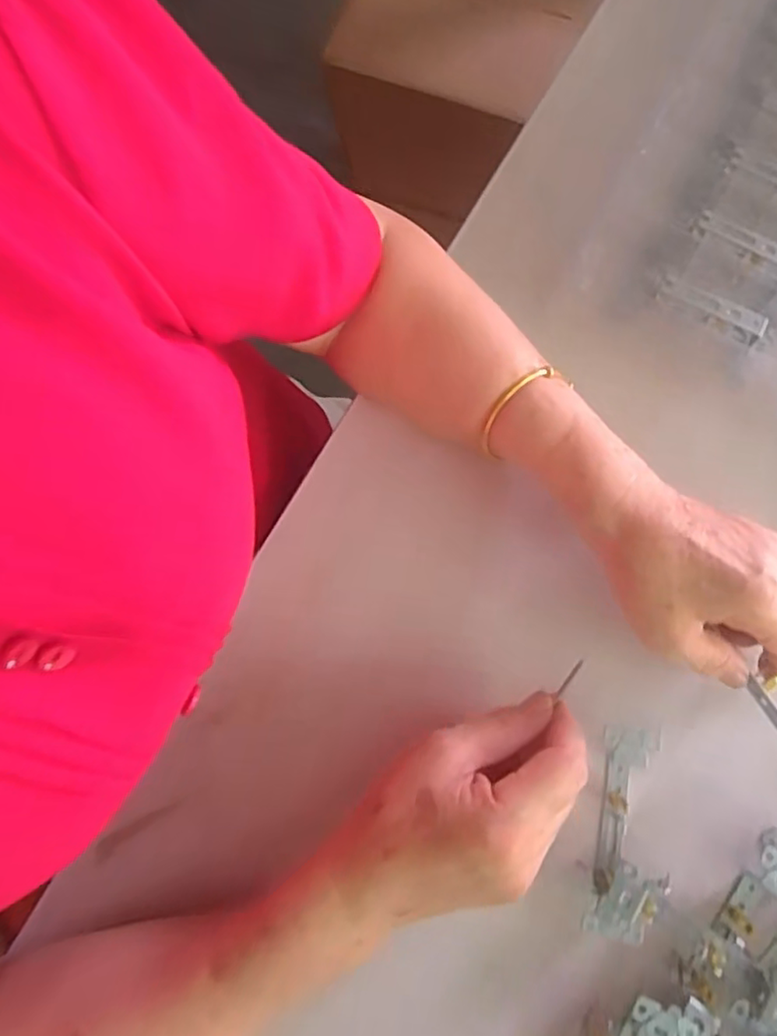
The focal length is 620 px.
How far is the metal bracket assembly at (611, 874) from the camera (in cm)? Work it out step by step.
Opposite edges: (646, 731), (622, 940)
True size ≈ 11.9 cm
Size in pixels = sqrt((646 - 622)^2 + (940 - 731)^2) = 210 px
Distance = focal length * true size / size in pixels = 620 * 11.9 / 210 = 35.1 cm
